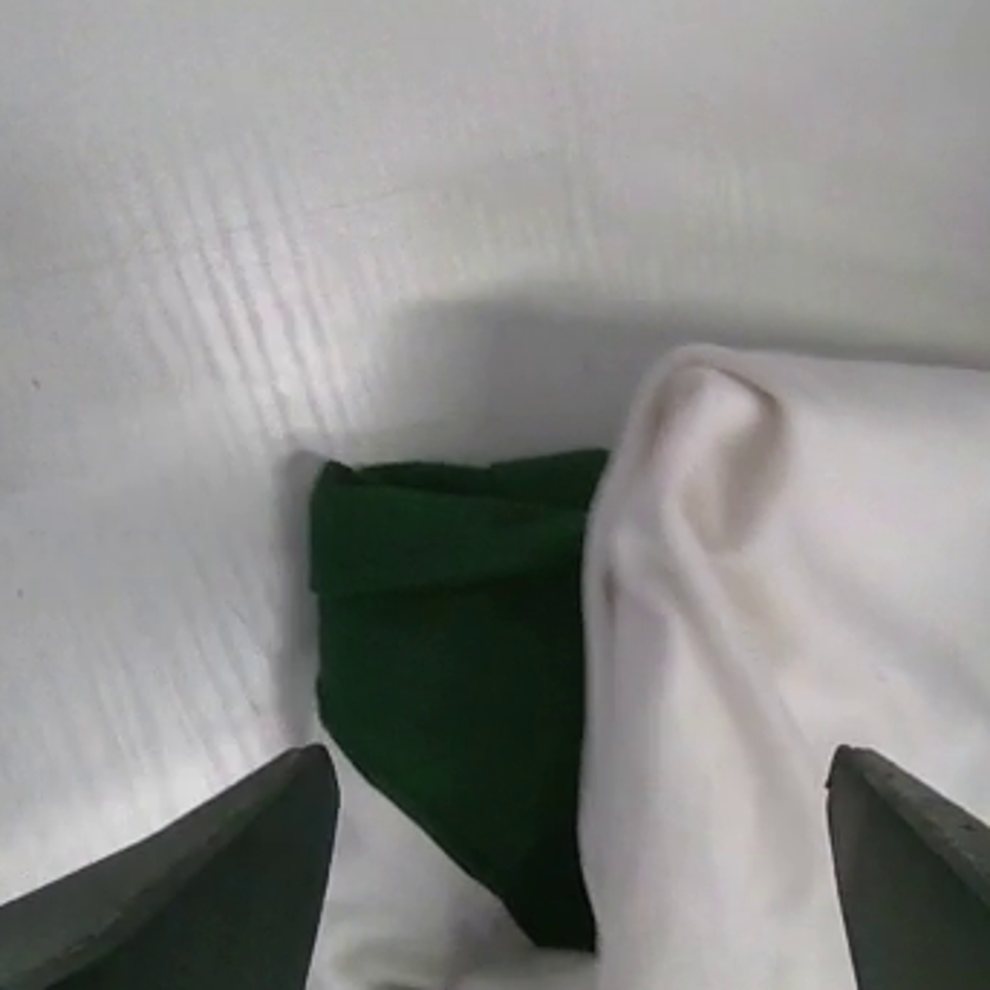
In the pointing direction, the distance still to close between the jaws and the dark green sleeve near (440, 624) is 0.057 m.
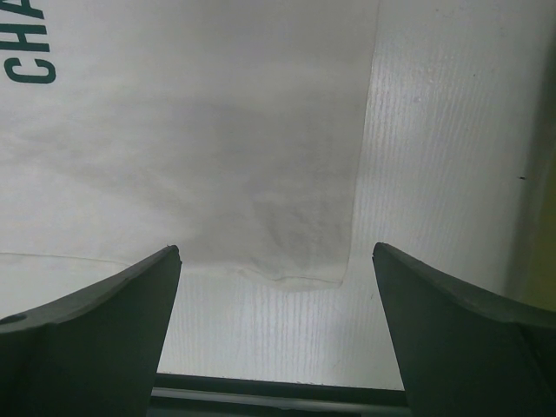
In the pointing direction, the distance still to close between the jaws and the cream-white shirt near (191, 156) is 0.076 m.
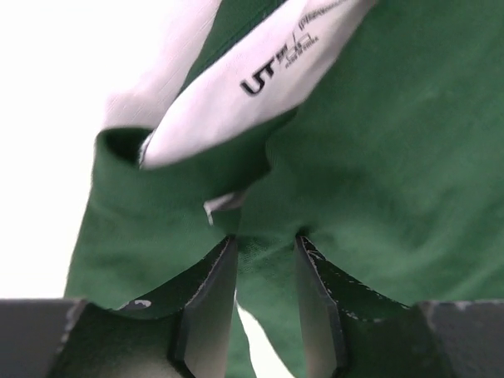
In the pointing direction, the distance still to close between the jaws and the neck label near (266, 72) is 0.027 m.
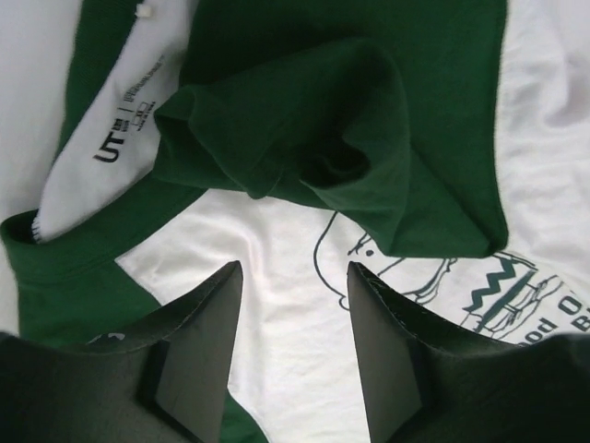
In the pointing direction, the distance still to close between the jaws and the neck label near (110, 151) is 0.040 m.
